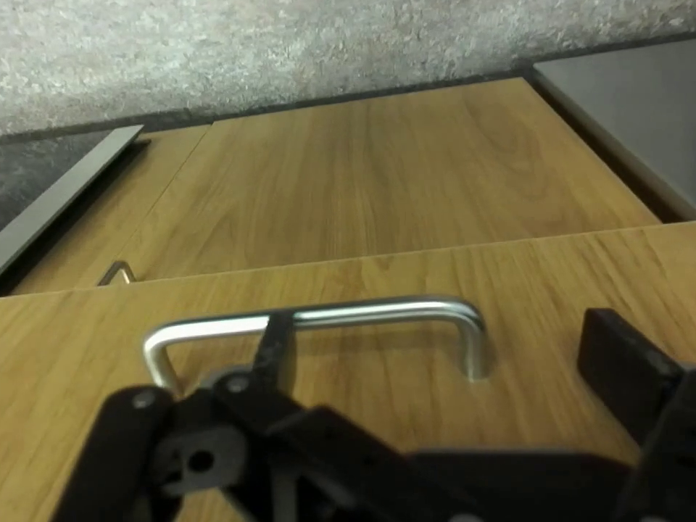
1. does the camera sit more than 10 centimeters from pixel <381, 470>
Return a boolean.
false
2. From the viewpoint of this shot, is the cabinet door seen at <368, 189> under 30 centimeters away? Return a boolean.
false
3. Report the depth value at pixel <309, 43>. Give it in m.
around 0.854 meters
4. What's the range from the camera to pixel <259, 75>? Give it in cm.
around 88.5 centimeters
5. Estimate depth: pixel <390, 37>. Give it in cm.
around 84.6 centimeters
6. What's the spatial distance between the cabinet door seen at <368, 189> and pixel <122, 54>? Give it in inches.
around 23.6 inches
